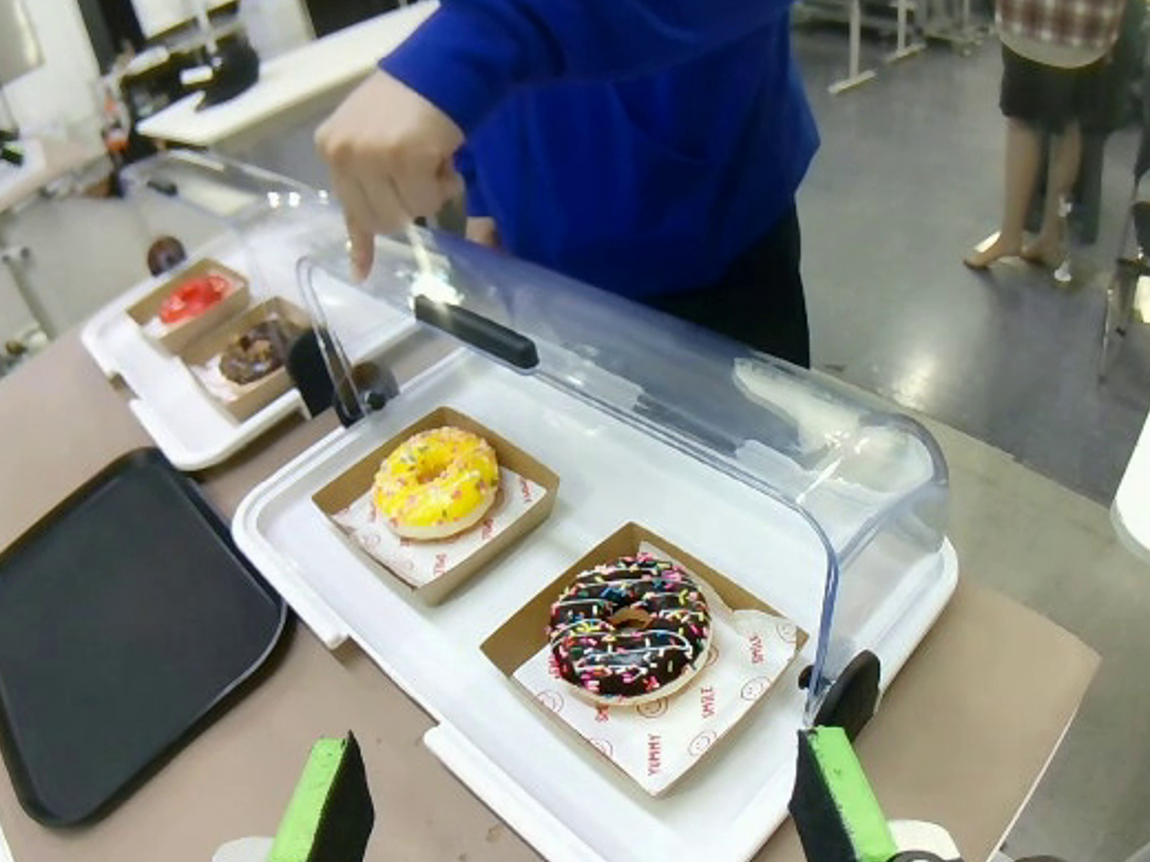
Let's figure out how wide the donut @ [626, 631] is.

9.0 centimeters

